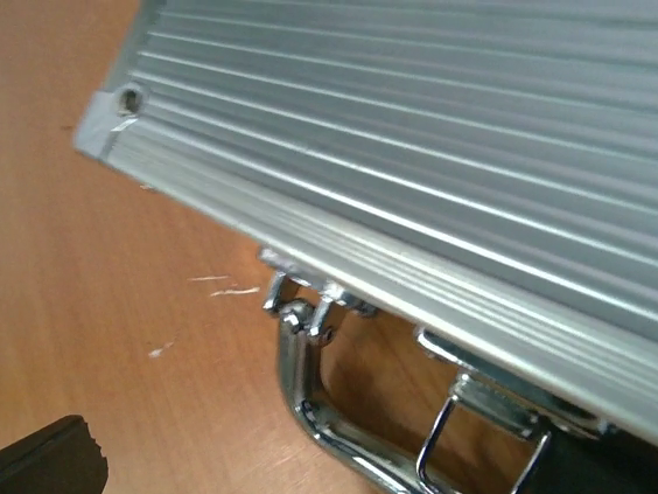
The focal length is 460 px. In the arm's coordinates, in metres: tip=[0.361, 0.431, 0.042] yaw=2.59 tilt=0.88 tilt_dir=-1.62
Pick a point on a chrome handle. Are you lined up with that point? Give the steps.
Chrome handle: pixel (390, 467)
Where the gripper would land, going straight down: (357, 438)
Error right in the picture ≈ 0.009 m
Error up in the picture ≈ -0.006 m
Picture right, in the arm's axes = (cos(yaw), sin(yaw)) = (cos(2.59), sin(2.59)) = (-0.852, 0.524)
Picture up, in the arm's axes = (-sin(yaw), cos(yaw)) = (-0.524, -0.852)
Move = error right × picture right + error up × picture up = 0.009 × (-0.852, 0.524) + (-0.006) × (-0.524, -0.852) = (-0.005, 0.010) m
Target = tip + move = (0.361, 0.431) + (-0.005, 0.010) = (0.356, 0.441) m
Distance to move = √((-0.005)² + 0.010²) = 0.011 m
Lined up (within 0.02 m)? 0.011 < 0.02, so yes
